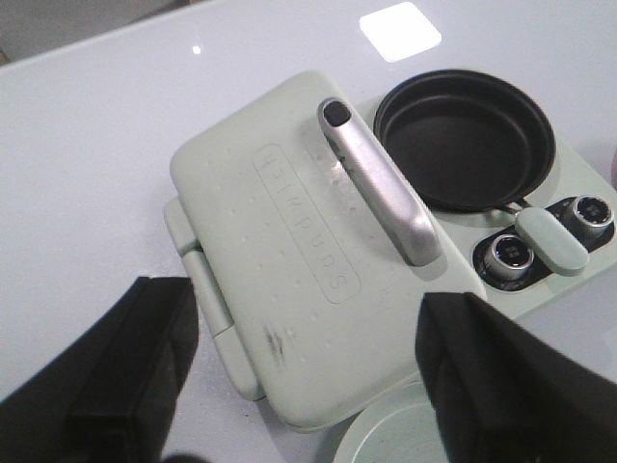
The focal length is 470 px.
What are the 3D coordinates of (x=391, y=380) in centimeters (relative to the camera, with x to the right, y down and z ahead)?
(5.4, 11.2, 31.1)

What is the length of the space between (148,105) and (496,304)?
454mm

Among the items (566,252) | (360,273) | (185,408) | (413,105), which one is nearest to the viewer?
(360,273)

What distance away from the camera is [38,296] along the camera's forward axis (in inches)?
17.98

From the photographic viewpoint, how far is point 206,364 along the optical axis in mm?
417

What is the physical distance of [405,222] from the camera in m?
0.30

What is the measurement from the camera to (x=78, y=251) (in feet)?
1.58

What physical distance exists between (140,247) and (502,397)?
455mm

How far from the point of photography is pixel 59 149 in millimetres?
555

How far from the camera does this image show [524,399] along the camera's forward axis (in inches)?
2.98

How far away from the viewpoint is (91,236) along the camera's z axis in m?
0.49

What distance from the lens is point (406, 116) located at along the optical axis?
1.587ft

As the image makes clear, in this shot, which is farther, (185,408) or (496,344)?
(185,408)

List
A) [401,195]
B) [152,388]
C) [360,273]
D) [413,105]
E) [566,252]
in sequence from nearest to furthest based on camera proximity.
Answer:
1. [152,388]
2. [401,195]
3. [360,273]
4. [566,252]
5. [413,105]

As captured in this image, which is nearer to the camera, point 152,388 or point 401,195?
point 152,388

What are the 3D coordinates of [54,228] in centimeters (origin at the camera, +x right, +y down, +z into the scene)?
(-26.6, 1.9, 49.8)

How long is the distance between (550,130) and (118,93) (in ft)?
1.64

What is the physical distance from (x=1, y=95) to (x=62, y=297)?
0.31 metres

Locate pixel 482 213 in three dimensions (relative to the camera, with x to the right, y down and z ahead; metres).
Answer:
(0.153, 0.003, 0.420)

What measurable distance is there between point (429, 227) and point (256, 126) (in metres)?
0.18

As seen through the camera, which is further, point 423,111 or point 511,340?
point 423,111

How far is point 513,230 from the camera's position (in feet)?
1.31

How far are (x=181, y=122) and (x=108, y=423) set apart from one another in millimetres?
536
